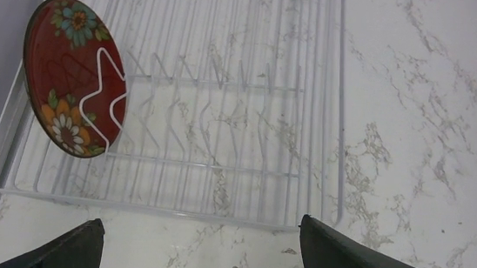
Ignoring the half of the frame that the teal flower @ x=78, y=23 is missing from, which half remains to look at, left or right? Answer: left
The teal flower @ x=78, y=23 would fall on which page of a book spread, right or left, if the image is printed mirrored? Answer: right
